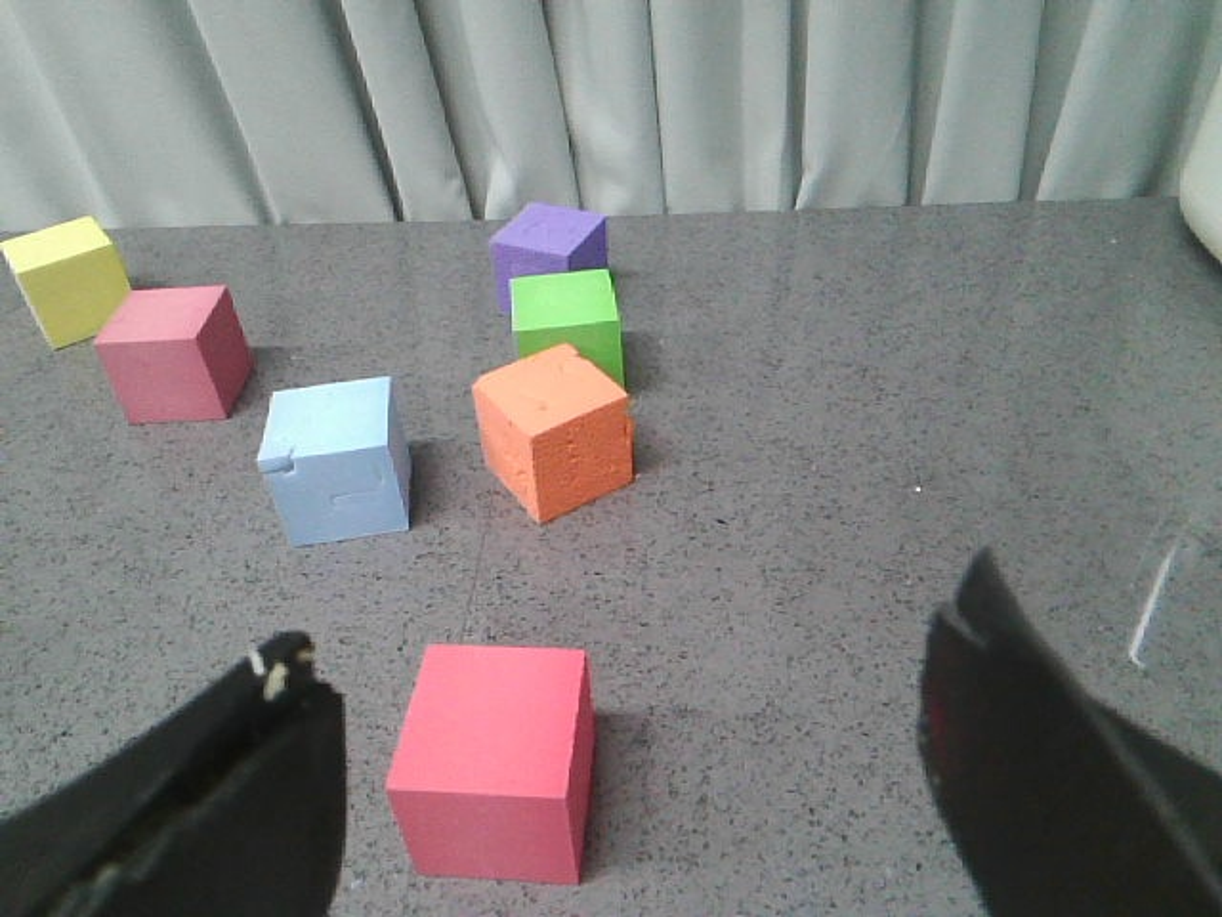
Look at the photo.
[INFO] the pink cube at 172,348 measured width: 3 in
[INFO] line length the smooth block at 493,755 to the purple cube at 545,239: 15 in
